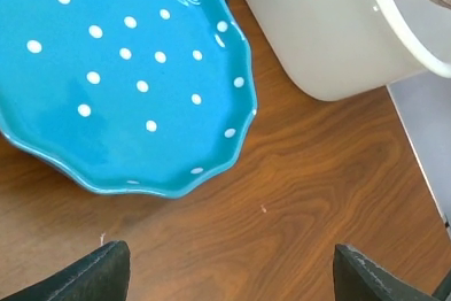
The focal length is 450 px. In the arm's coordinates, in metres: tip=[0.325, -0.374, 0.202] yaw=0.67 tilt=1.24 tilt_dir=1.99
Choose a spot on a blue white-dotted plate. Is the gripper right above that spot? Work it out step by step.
Blue white-dotted plate: pixel (105, 49)
Where the gripper would land: (68, 289)
Offset right in the image ≈ -0.011 m (as if seen from straight overhead; perspective puts the point's pixel right of the landing spot)
Offset up in the image ≈ 0.144 m
Image right, in the arm's axes = (cos(yaw), sin(yaw)) = (cos(0.67), sin(0.67)) = (0.784, 0.621)
Image up, in the arm's axes = (-sin(yaw), cos(yaw)) = (-0.621, 0.784)
Move = offset right · image right + offset up · image up = -0.011 · (0.784, 0.621) + 0.144 · (-0.621, 0.784) = (-0.098, 0.106) m
New position = tip + move = (0.325, -0.374) + (-0.098, 0.106) = (0.227, -0.268) m
Distance to move = √((-0.098)² + 0.106²) = 0.144 m
Lined up (within 0.02 m)? 0.144 ≥ 0.02, so no
